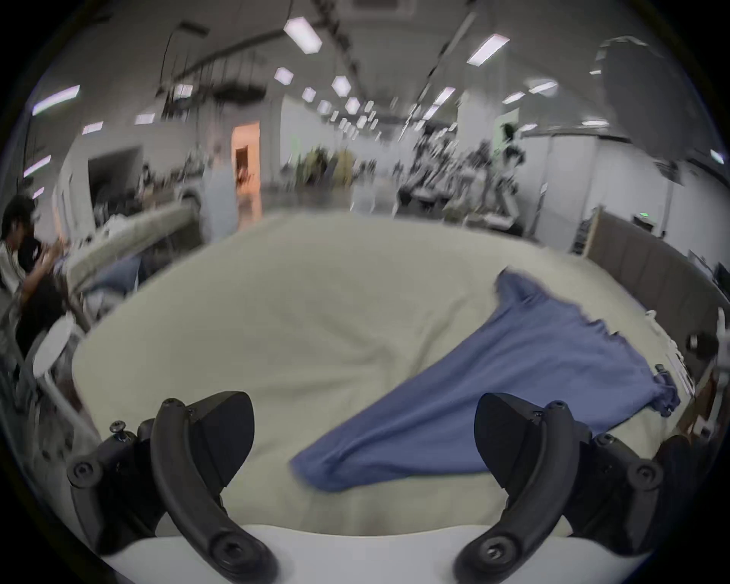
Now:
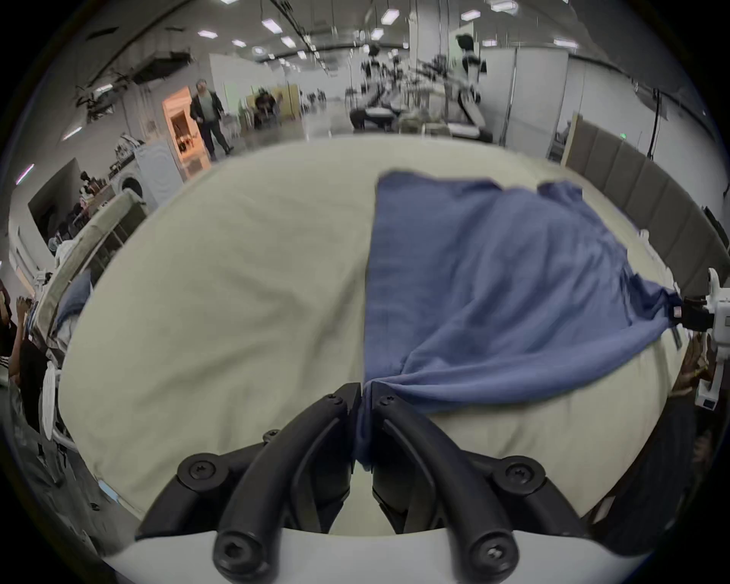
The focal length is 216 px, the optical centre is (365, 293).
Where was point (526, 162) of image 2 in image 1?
[552, 258]
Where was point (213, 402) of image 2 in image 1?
[313, 411]
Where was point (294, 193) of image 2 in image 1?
[369, 268]
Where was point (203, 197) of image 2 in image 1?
[281, 245]
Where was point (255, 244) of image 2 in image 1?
[344, 303]
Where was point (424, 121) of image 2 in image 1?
[467, 213]
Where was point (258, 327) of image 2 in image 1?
[355, 364]
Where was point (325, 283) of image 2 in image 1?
[404, 344]
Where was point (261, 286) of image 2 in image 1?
[354, 336]
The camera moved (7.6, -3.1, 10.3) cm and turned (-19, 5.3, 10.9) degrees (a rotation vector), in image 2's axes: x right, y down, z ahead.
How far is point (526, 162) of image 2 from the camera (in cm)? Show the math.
Same point in image 1: (552, 258)
Lens distortion: too large to triangulate
Depth by eye ≈ 63.7 cm
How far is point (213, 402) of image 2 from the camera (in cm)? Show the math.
Same point in image 1: (313, 411)
Lens distortion: too large to triangulate
Depth by eye ≈ 15.0 cm
